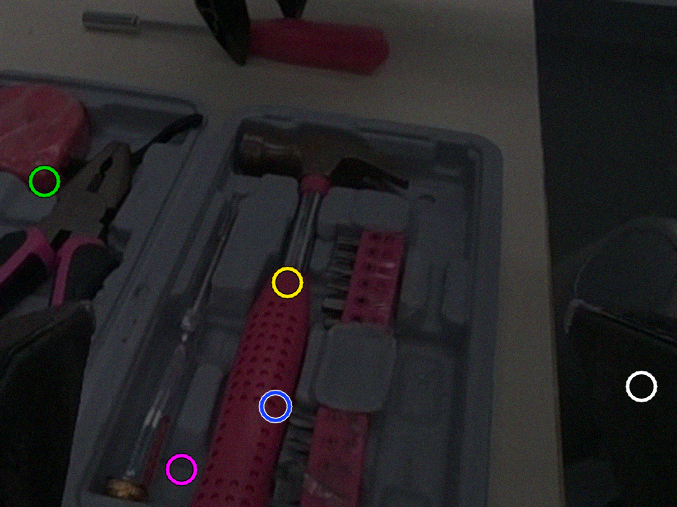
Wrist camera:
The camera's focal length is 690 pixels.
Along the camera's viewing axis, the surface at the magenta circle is 8.2 inches out.
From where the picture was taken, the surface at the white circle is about 3.4 inches away.
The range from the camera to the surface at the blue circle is 8.3 inches.
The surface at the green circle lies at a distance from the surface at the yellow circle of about 4.6 inches.
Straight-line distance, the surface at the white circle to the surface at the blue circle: 5.5 inches.
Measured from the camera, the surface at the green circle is 10.9 inches away.
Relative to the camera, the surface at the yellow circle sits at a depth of 9.5 inches.
